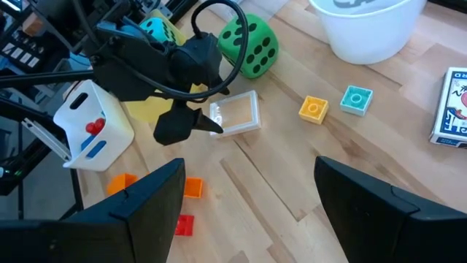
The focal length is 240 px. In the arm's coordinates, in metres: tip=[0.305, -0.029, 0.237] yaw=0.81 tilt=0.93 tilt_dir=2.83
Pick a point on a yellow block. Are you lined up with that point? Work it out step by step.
Yellow block: pixel (315, 106)
Where the gripper would land, going straight down: (337, 217)
Error right in the picture: about -0.001 m
Error up in the picture: about 0.151 m
Picture right, in the arm's axes = (cos(yaw), sin(yaw)) = (cos(0.81), sin(0.81)) = (0.689, 0.724)
Picture up, in the arm's axes = (-sin(yaw), cos(yaw)) = (-0.724, 0.689)
Move = error right * picture right + error up * picture up = -0.001 * (0.689, 0.724) + 0.151 * (-0.724, 0.689) = (-0.110, 0.103) m
New position = tip + move = (0.305, -0.029) + (-0.110, 0.103) = (0.195, 0.074) m
Length of the move = sqrt((-0.110)^2 + 0.103^2) = 0.151 m
Lined up (within 0.02 m)? 0.151 >= 0.02, so no
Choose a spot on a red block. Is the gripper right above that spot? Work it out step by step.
Red block: pixel (184, 230)
Where the gripper would land, going straight down: (337, 217)
Error right in the picture: about -0.222 m
Error up in the picture: about -0.013 m
Picture right, in the arm's axes = (cos(yaw), sin(yaw)) = (cos(0.81), sin(0.81)) = (0.689, 0.724)
Picture up, in the arm's axes = (-sin(yaw), cos(yaw)) = (-0.724, 0.689)
Move = error right * picture right + error up * picture up = -0.222 * (0.689, 0.724) + (-0.013) * (-0.724, 0.689) = (-0.144, -0.170) m
New position = tip + move = (0.305, -0.029) + (-0.144, -0.170) = (0.161, -0.199) m
Length of the move = sqrt((-0.144)^2 + (-0.170)^2) = 0.223 m
Lined up (within 0.02 m)? 0.223 >= 0.02, so no
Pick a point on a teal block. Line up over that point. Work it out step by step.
Teal block: pixel (355, 101)
Where the gripper would land, going straight down: (337, 217)
Error right in the picture: about 0.052 m
Error up in the picture: about 0.144 m
Picture right, in the arm's axes = (cos(yaw), sin(yaw)) = (cos(0.81), sin(0.81)) = (0.689, 0.724)
Picture up, in the arm's axes = (-sin(yaw), cos(yaw)) = (-0.724, 0.689)
Move = error right * picture right + error up * picture up = 0.052 * (0.689, 0.724) + 0.144 * (-0.724, 0.689) = (-0.068, 0.137) m
New position = tip + move = (0.305, -0.029) + (-0.068, 0.137) = (0.237, 0.108) m
Length of the move = sqrt((-0.068)^2 + 0.137^2) = 0.153 m
Lined up already (within 0.02 m)? 0.153 >= 0.02, so no
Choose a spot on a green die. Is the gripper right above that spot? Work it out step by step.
Green die: pixel (263, 44)
Where the gripper would land, going straight down: (337, 217)
Error right in the picture: about -0.059 m
Error up in the picture: about 0.265 m
Picture right, in the arm's axes = (cos(yaw), sin(yaw)) = (cos(0.81), sin(0.81)) = (0.689, 0.724)
Picture up, in the arm's axes = (-sin(yaw), cos(yaw)) = (-0.724, 0.689)
Move = error right * picture right + error up * picture up = -0.059 * (0.689, 0.724) + 0.265 * (-0.724, 0.689) = (-0.233, 0.140) m
New position = tip + move = (0.305, -0.029) + (-0.233, 0.140) = (0.072, 0.111) m
Length of the move = sqrt((-0.233)^2 + 0.140^2) = 0.272 m
Lined up (within 0.02 m)? 0.272 >= 0.02, so no
